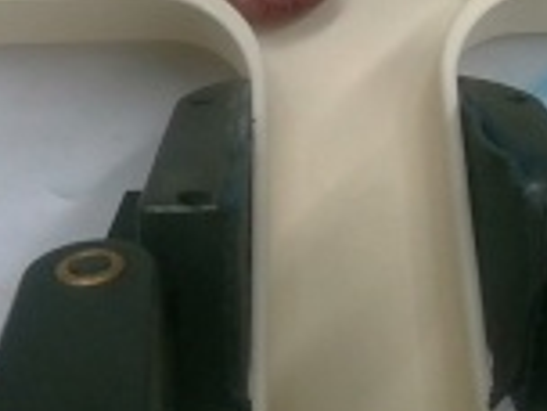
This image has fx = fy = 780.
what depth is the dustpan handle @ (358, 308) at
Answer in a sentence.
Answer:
The dustpan handle @ (358, 308) has a depth from the camera of 9.9 centimetres.
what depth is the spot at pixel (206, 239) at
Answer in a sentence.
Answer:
The spot at pixel (206, 239) has a depth from the camera of 6.9 centimetres.
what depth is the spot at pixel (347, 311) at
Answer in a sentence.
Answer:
The spot at pixel (347, 311) has a depth from the camera of 9.9 centimetres.
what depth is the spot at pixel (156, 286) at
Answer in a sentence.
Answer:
The spot at pixel (156, 286) has a depth from the camera of 6.4 centimetres.
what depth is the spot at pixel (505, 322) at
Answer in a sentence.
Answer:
The spot at pixel (505, 322) has a depth from the camera of 7.8 centimetres.
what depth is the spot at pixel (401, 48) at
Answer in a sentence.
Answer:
The spot at pixel (401, 48) has a depth from the camera of 10.8 centimetres.
